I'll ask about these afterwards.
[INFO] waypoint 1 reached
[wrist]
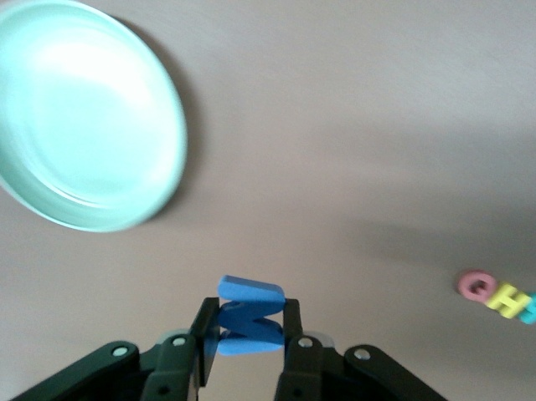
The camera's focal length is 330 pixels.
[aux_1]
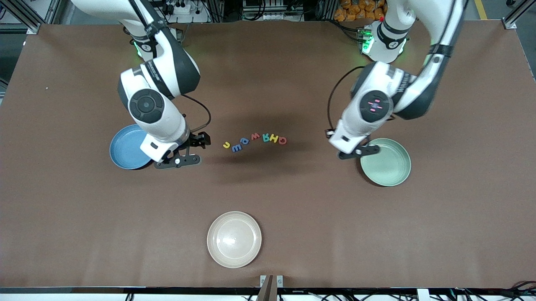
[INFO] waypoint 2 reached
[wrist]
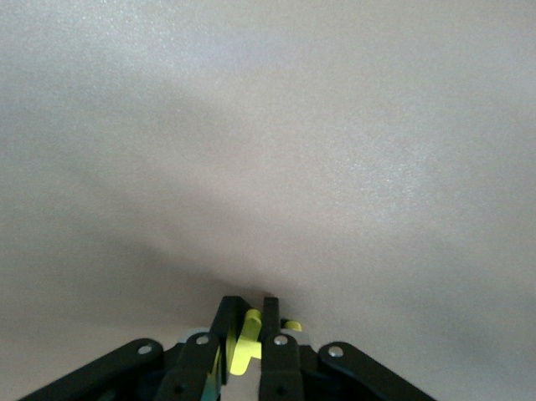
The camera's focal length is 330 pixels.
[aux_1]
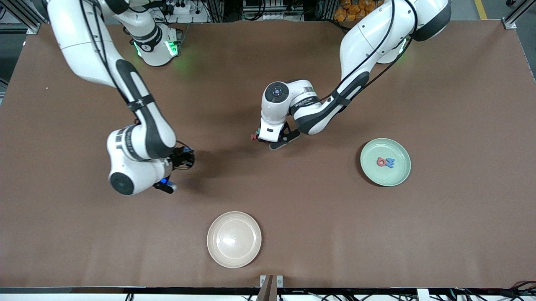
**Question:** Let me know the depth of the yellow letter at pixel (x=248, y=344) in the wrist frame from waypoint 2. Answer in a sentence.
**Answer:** The yellow letter at pixel (x=248, y=344) in the wrist frame from waypoint 2 is at a depth of 14.7 cm.

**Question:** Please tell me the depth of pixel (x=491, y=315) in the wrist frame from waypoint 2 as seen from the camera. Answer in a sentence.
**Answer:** By my estimate, pixel (x=491, y=315) in the wrist frame from waypoint 2 is 16.5 cm from the camera.

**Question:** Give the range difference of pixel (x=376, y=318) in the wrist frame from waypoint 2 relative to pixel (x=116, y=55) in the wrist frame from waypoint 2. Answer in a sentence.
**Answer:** Relative to the camera, pixel (x=376, y=318) in the wrist frame from waypoint 2 is deeper than pixel (x=116, y=55) in the wrist frame from waypoint 2 by 2.7 cm.

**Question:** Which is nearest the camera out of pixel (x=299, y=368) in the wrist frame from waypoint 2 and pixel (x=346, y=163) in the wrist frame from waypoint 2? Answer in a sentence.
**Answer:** Looking at pixel (x=299, y=368) in the wrist frame from waypoint 2 and pixel (x=346, y=163) in the wrist frame from waypoint 2, the camera sits closer to pixel (x=299, y=368) in the wrist frame from waypoint 2.

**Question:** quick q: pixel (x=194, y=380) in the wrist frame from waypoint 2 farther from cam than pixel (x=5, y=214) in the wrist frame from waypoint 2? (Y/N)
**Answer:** N

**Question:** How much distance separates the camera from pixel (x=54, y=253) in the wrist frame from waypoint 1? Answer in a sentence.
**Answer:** The distance between the camera and pixel (x=54, y=253) in the wrist frame from waypoint 1 comes out to 36.4 cm.

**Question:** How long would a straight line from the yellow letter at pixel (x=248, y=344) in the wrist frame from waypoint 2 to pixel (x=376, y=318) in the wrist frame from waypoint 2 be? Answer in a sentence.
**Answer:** As the crow flies, the yellow letter at pixel (x=248, y=344) in the wrist frame from waypoint 2 to pixel (x=376, y=318) in the wrist frame from waypoint 2 is 6.5 cm.

